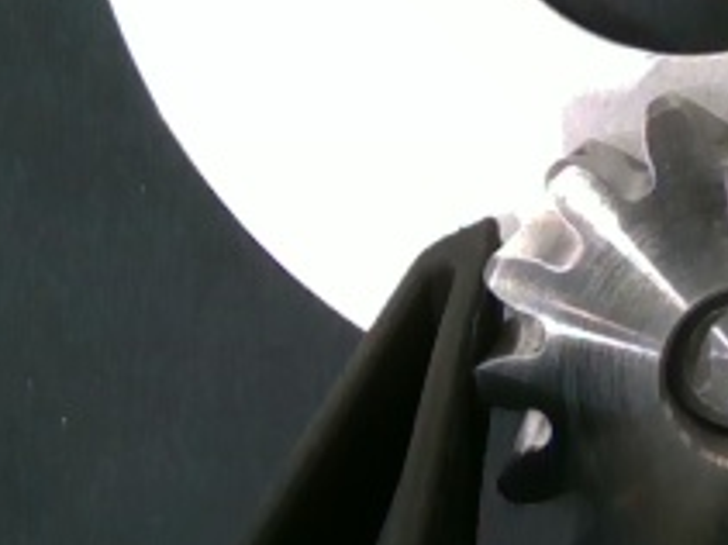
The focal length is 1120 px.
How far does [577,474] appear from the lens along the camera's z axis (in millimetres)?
100

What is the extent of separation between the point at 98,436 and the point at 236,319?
2.5 cm

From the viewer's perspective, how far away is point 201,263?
0.150 m

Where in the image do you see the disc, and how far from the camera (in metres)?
(332, 60), 0.133 metres

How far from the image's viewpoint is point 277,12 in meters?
0.134

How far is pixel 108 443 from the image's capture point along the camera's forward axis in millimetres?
158

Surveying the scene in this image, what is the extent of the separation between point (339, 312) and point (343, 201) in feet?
0.055

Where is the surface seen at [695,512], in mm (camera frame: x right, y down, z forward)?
(29, 21, 96)

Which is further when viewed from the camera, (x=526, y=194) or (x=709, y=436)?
(x=526, y=194)

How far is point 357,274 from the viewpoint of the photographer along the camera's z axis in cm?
13.7

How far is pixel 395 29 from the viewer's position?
13.0cm

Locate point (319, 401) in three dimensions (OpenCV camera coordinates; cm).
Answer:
(-0.5, 1.7, 14.9)

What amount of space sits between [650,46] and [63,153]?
2.92 inches

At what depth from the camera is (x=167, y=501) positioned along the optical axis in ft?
0.517

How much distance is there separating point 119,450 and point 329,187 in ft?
0.159

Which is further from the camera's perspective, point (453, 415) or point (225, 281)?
point (225, 281)

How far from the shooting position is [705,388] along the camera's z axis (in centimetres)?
9.6
